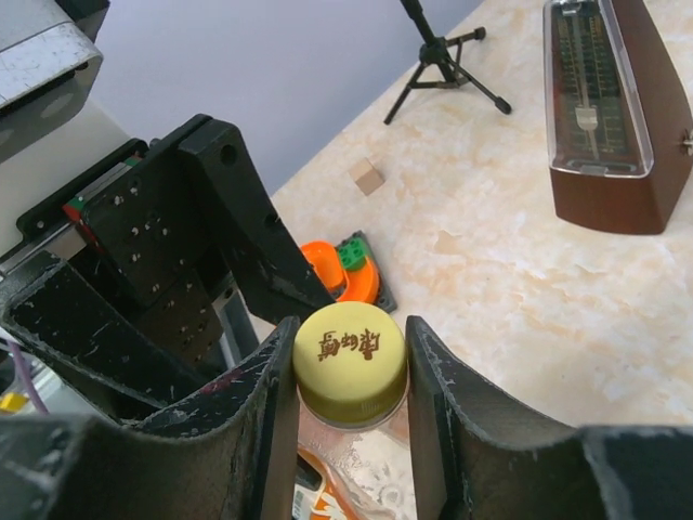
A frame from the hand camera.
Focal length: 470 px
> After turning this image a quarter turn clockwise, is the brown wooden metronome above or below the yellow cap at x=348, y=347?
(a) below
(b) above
a
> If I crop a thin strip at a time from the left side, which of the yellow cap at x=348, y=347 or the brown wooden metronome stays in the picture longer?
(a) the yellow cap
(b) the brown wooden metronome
b
